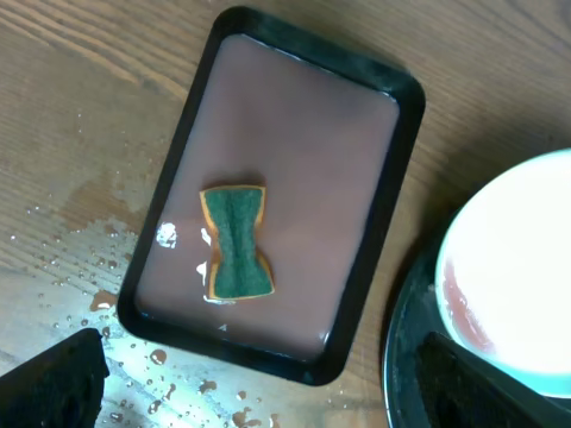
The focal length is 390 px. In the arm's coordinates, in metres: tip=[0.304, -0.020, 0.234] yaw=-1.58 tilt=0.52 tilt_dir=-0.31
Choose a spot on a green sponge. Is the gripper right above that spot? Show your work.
Green sponge: pixel (232, 202)
Spot straight below the gripper: (213, 265)
Offset right in the image ≈ 0.015 m
Offset up in the image ≈ 0.051 m
Image right, in the arm's axes = (cos(yaw), sin(yaw)) = (cos(-1.58), sin(-1.58)) = (-0.009, -1.000)
Image up, in the arm's axes = (-sin(yaw), cos(yaw)) = (1.000, -0.009)
Move = offset right × image right + offset up × image up = 0.015 × (-0.009, -1.000) + 0.051 × (1.000, -0.009) = (0.051, -0.015) m
Target = tip + move = (0.304, -0.020) + (0.051, -0.015) = (0.355, -0.035) m
Distance to move = √(0.051² + (-0.015)²) = 0.053 m
Lined up (within 0.02 m)? 0.053 ≥ 0.02, so no
